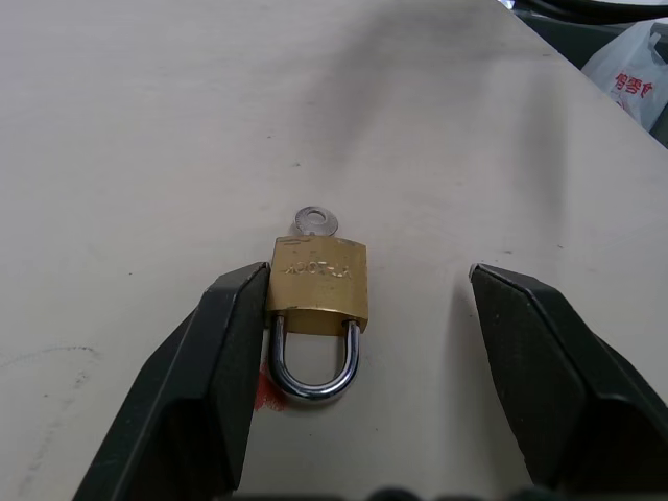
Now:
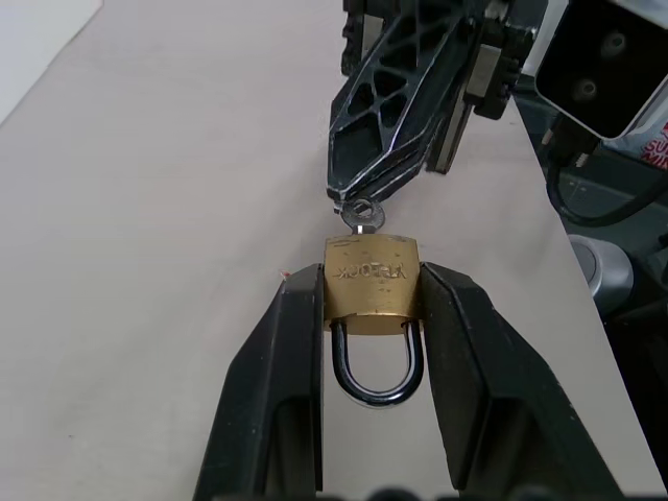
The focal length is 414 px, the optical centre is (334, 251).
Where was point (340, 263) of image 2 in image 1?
moved
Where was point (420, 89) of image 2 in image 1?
moved
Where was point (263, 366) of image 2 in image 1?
on the gripper
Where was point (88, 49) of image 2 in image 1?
out of view
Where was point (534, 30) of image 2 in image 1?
out of view
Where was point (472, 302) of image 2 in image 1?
on the gripper
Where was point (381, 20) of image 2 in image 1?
out of view
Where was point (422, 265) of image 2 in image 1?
on the gripper
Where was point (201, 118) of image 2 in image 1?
out of view
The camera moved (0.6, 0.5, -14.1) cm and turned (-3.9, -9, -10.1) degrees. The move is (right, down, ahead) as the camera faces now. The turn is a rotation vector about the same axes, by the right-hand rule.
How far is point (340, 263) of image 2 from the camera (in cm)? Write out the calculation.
In image 1: it moved, so can't triangulate
Depth ≈ 9.7 cm
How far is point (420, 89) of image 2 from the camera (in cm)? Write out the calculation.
In image 1: it moved, so can't triangulate
Depth ≈ 10.4 cm
